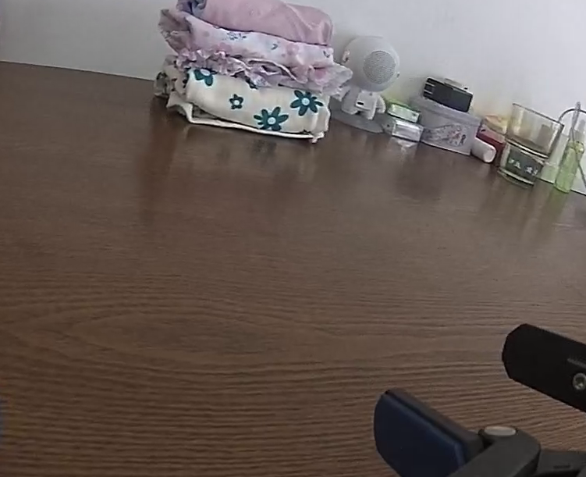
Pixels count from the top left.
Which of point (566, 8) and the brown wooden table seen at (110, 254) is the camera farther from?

point (566, 8)

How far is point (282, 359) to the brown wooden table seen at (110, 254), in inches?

3.9 in

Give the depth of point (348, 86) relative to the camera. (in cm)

81.8 cm

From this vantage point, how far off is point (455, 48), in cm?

90.0 cm

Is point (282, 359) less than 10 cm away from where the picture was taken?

no

